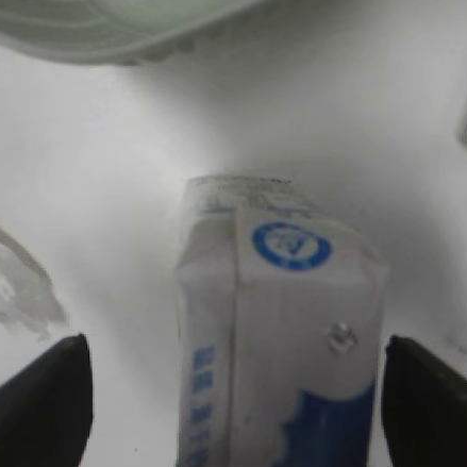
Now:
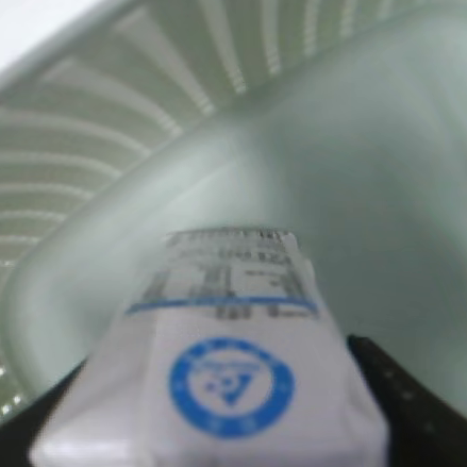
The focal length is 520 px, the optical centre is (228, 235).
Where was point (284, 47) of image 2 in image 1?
out of view
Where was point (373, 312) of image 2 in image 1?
out of view
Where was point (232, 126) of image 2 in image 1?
out of view
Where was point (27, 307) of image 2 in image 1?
out of view
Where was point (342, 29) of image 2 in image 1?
out of view
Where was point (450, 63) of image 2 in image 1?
out of view
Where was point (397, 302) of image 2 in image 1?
out of view
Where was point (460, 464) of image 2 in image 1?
on the gripper
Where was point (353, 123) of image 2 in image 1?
out of view
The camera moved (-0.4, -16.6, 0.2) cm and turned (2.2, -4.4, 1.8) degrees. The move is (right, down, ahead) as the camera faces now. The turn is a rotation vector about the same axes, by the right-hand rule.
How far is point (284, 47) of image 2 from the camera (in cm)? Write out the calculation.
Same point in image 1: out of view, so can't triangulate
Estimated depth: about 13.2 cm
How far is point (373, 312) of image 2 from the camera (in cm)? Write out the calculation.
Same point in image 1: out of view, so can't triangulate
Estimated depth: about 16.2 cm
